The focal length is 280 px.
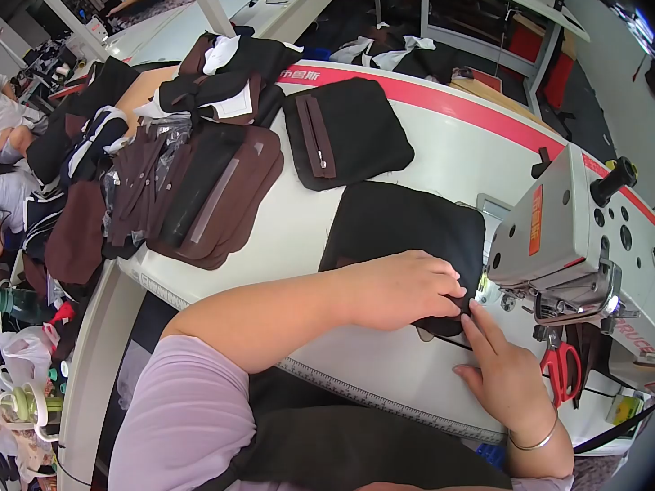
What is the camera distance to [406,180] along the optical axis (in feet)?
1.224

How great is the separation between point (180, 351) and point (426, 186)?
0.366 meters

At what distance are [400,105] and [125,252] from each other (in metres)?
0.522

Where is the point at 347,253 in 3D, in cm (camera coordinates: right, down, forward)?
(2.5, 1.1, 35.7)

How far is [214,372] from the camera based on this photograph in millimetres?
239

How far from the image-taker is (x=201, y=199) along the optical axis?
39.2cm

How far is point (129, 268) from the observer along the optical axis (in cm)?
40.2

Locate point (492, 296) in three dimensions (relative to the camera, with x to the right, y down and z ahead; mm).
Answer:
(222, 64, 317)

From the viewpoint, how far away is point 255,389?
43.0 centimetres

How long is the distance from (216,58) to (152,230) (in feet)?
1.148

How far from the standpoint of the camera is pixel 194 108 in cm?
40.0

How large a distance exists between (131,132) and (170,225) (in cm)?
33.9

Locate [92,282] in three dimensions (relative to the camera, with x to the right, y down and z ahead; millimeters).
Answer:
(-430, 69, 375)

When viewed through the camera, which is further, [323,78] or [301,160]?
[323,78]

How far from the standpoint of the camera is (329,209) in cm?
37.8

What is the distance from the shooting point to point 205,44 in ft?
1.357

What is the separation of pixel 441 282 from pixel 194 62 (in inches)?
23.47

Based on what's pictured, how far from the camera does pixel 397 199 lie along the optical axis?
0.367 m

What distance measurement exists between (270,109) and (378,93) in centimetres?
18.8
